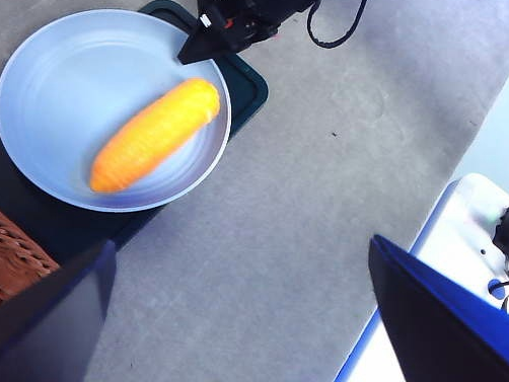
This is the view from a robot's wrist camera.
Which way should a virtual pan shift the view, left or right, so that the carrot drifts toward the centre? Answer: Left.
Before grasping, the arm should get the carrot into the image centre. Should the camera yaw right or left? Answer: Left.
